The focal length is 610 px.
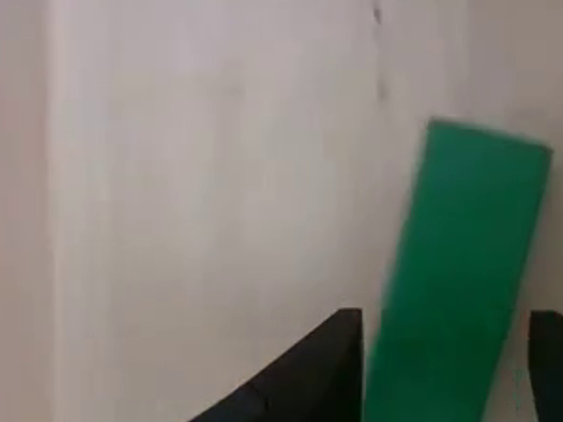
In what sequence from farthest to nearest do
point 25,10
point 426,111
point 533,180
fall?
point 25,10 → point 426,111 → point 533,180

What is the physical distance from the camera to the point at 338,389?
7.7 centimetres

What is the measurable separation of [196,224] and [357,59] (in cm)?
5.1

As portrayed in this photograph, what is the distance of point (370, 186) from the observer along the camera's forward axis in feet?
0.433

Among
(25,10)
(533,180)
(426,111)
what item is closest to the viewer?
(533,180)

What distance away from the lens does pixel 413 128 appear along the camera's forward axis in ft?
0.429

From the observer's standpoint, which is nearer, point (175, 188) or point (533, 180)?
point (533, 180)

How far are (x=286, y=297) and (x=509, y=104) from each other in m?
0.064

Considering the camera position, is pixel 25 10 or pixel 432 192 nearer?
pixel 432 192

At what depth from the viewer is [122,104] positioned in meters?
0.145

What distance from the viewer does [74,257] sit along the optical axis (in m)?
0.145

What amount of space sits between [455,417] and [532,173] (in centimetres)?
4.7

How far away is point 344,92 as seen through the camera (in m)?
0.135

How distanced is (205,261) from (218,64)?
4.4cm

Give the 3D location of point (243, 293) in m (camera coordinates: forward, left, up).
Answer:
(0.137, 0.008, -0.018)

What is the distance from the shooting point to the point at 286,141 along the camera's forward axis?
0.137m

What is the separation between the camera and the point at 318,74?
13.6cm

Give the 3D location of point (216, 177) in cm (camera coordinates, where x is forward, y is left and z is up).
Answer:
(14.0, 1.4, 0.7)

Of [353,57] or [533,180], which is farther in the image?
[353,57]

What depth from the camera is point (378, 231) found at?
0.131 meters

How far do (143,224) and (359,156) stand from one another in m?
0.051

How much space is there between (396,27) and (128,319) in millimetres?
88

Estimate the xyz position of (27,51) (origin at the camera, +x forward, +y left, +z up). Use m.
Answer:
(0.151, 0.058, 0.037)
